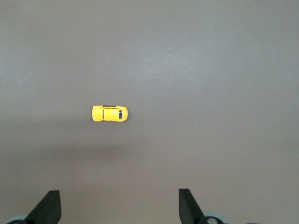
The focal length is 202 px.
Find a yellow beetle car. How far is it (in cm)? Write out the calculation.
Pixel: (110, 113)
Opposite edges: (91, 113), (128, 114)
Apparent span = sqrt((128 - 91)^2 + (114 - 113)^2) = 37 px
True span ≈ 10.5 cm
Depth = focal length * true span / apparent span = 202 * 10.5 / 37 = 57.3 cm
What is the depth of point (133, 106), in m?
0.60
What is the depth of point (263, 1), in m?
0.55
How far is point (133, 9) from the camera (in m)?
0.56
